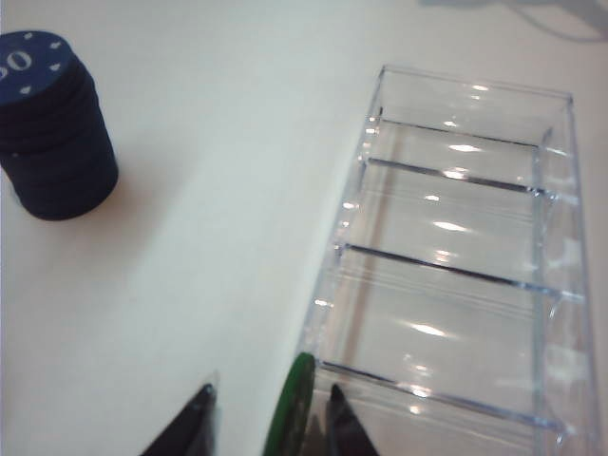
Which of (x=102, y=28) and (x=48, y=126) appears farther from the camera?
(x=102, y=28)

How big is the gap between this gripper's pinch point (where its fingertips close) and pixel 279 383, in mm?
41

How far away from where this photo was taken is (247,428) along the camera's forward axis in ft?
0.418

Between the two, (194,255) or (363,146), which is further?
(363,146)

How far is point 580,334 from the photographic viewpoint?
14.2 centimetres

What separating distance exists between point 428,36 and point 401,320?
16.4cm

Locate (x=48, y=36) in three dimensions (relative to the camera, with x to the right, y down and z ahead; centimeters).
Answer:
(-8.8, -6.5, 14.5)

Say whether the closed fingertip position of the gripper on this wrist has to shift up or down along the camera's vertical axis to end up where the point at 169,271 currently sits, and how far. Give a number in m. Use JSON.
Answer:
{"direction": "up", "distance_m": 0.023}

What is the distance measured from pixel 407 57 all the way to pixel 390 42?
15 mm

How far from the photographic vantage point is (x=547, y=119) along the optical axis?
0.645 ft

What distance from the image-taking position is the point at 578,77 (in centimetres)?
21.2

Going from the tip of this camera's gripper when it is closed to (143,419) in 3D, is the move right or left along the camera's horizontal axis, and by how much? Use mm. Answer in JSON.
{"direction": "left", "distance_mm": 41}

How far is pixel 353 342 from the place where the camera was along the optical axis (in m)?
0.141

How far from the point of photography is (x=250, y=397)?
0.434ft

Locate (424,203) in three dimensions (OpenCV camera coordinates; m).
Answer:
(0.045, -0.010, 0.172)

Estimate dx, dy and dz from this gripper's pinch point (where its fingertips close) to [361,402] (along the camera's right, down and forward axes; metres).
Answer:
(0.024, 0.015, 0.036)

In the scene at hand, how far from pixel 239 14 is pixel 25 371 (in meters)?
0.207

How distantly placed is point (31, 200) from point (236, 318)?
89mm

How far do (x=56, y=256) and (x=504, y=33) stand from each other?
24.1cm

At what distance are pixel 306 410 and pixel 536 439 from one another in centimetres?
6.7

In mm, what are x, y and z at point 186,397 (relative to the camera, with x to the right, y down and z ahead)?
(-38, 51, 132)

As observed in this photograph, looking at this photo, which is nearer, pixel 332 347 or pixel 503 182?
pixel 332 347

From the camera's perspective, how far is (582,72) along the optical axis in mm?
214

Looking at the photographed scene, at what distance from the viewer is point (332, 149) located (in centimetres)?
18.9

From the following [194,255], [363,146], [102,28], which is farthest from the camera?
[102,28]

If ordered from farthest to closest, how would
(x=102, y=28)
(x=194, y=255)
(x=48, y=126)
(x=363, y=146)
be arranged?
(x=102, y=28), (x=363, y=146), (x=194, y=255), (x=48, y=126)

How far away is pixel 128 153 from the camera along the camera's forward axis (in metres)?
0.189
